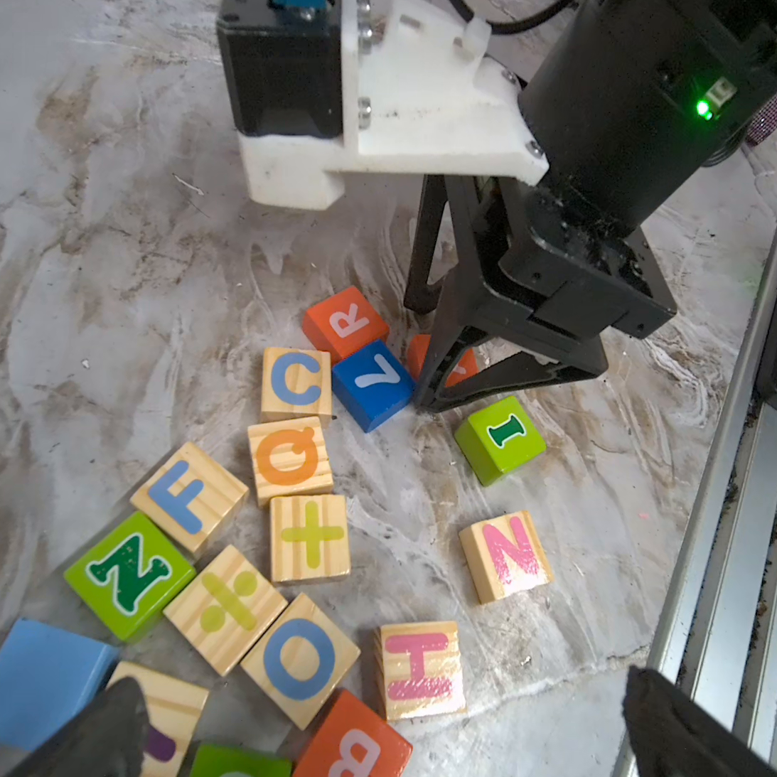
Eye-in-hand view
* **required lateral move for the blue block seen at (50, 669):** left
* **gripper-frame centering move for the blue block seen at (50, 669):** left 10 centimeters, down 4 centimeters
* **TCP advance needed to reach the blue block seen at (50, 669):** 4 centimeters
